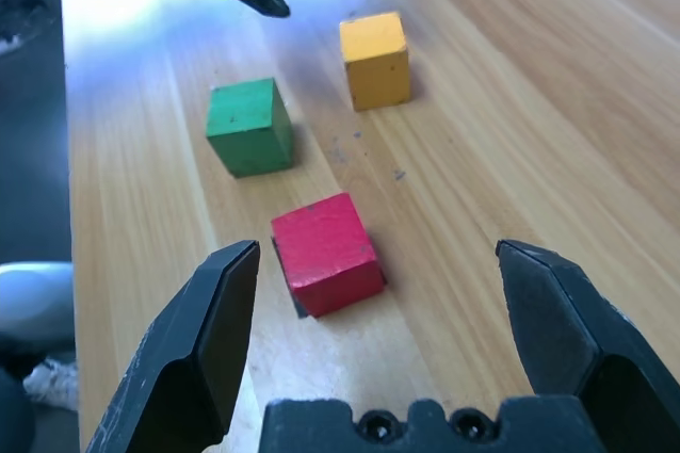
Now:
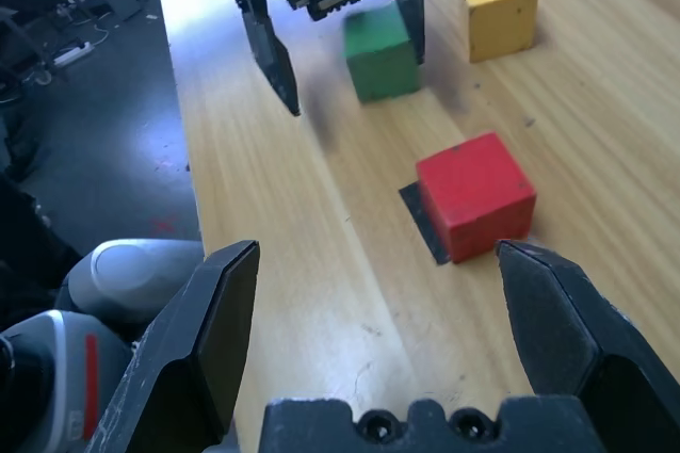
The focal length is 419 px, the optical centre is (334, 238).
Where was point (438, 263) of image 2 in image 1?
[299, 317]
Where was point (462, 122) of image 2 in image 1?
[339, 171]
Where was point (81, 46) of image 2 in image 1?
[8, 41]
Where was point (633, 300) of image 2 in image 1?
[469, 357]
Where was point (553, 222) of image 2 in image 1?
[409, 277]
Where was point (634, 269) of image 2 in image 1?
[474, 326]
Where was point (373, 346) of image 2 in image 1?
hidden
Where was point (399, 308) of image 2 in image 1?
[257, 361]
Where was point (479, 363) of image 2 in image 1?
hidden
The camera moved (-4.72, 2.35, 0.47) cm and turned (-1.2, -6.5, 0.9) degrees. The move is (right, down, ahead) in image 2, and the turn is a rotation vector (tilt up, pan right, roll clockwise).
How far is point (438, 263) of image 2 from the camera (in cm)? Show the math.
In image 1: (299, 317)
Lens distortion: small
Corrected for the turn = (299, 317) rotated by (1.2, 6.5, -0.9) degrees = (348, 308)
Shift in x = 348 - 438 = -90 px
Pixels from centre = 348 - 334 = 14 px
Depth = (focal length * move right - pixels from centre * move ahead) / shift = (419 * (-4.72) - 14 * 0.47) / (-90) = (-1977.68 - 6.58) / (-90) = -1984.26 / (-90) = 22.0 cm
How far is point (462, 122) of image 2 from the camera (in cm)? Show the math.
In image 1: (339, 171)
Lens distortion: small
Corrected for the turn = (339, 171) rotated by (1.2, 6.5, -0.9) degrees = (386, 161)
Shift in x = 386 - 462 = -76 px
Pixels from centre = 386 - 334 = 52 px
Depth = (focal length * move right - pixels from centre * move ahead) / shift = (419 * (-4.72) - 52 * 0.47) / (-76) = (-1977.68 - 24.44) / (-76) = -2002.12 / (-76) = 26.3 cm
